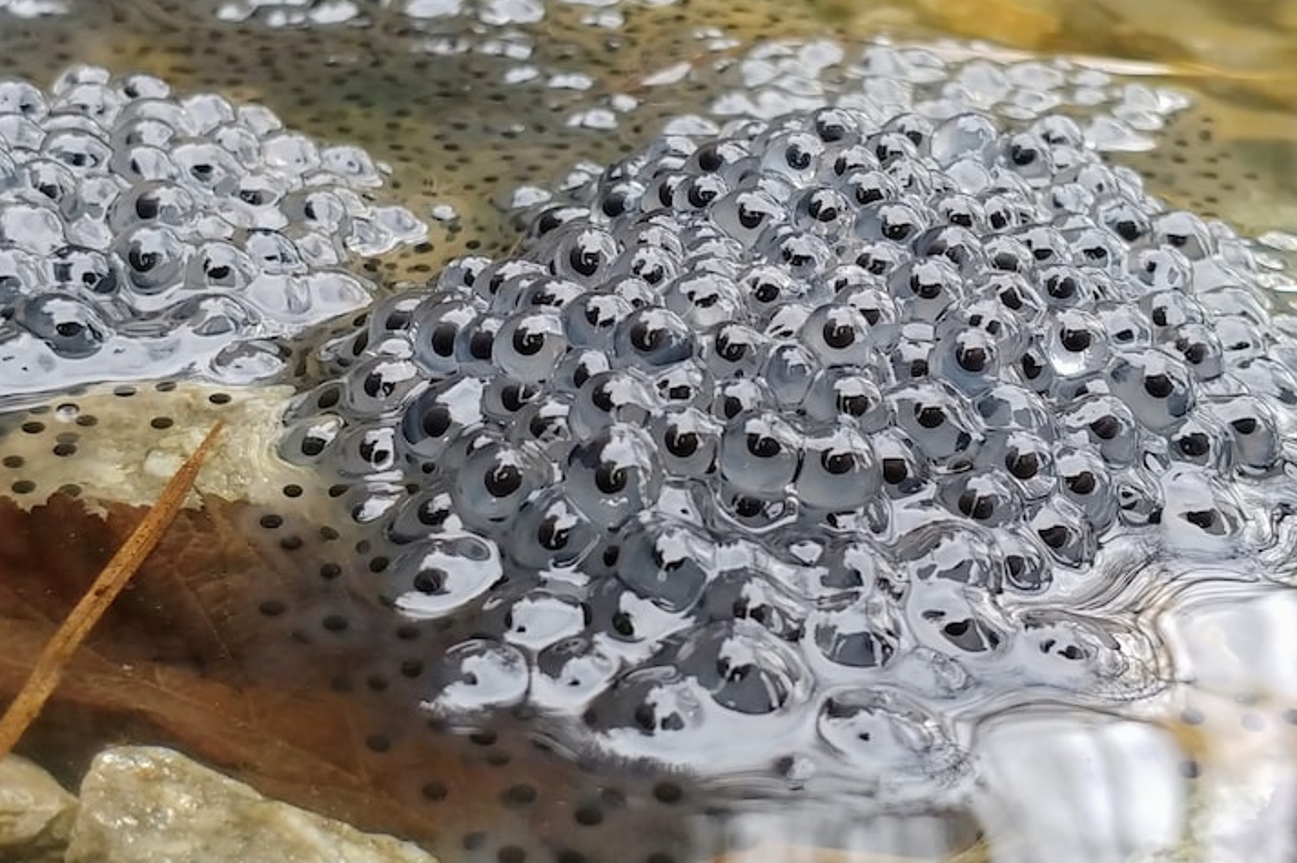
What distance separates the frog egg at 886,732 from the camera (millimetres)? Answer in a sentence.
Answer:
Along the camera's viewing axis, the frog egg at 886,732 is 135 millimetres out.
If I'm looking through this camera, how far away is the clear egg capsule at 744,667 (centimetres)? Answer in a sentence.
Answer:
The camera is separated from the clear egg capsule at 744,667 by 13.6 centimetres.
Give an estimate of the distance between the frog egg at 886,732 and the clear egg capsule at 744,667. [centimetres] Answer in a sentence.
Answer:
The Euclidean distance from the frog egg at 886,732 to the clear egg capsule at 744,667 measures 1.0 centimetres.
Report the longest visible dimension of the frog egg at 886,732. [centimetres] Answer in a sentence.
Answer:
In the real world, the longest dimension of the frog egg at 886,732 is about 1.0 centimetres.
